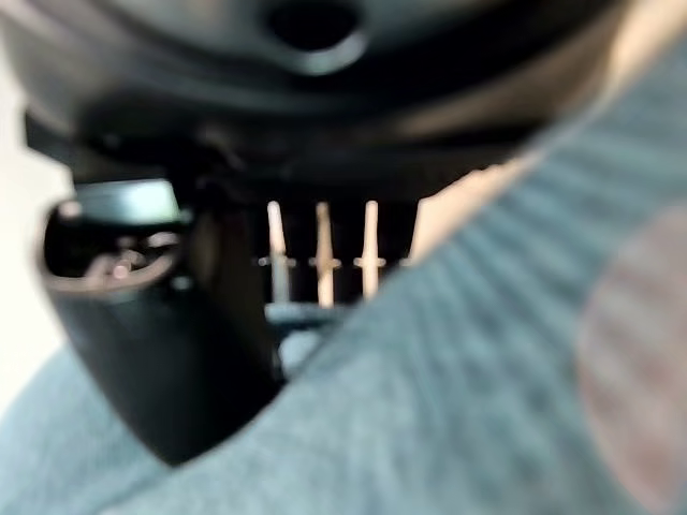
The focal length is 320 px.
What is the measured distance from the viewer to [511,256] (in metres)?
0.08

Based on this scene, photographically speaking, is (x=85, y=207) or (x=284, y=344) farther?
(x=284, y=344)

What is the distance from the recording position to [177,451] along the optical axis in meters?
0.09

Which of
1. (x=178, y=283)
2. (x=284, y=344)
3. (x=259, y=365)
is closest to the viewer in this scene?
(x=178, y=283)

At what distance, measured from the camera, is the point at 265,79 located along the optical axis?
0.05 meters

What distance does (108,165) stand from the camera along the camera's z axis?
6.7 cm

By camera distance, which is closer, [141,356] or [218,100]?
[218,100]

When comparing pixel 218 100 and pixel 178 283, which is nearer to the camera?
pixel 218 100

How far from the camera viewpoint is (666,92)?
0.09 meters

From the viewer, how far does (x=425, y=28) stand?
45 mm

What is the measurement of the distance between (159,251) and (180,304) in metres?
0.01

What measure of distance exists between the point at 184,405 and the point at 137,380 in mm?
14

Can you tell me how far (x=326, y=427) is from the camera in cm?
6.5

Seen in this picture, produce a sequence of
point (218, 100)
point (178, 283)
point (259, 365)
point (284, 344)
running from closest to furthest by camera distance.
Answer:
1. point (218, 100)
2. point (178, 283)
3. point (259, 365)
4. point (284, 344)

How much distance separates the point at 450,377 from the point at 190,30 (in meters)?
0.07

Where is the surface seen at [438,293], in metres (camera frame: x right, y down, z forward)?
(0.024, 0.006, 0.081)

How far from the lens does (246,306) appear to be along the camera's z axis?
90mm

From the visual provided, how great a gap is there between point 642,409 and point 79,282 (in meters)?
0.11

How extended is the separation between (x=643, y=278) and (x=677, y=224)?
0.054 ft

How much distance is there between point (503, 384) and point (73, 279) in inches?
3.68

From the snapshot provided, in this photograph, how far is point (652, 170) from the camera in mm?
80

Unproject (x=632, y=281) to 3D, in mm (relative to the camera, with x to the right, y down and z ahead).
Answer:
(65, 3, 72)

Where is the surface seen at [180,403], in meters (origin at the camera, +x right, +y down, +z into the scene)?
(-0.042, 0.035, 0.084)
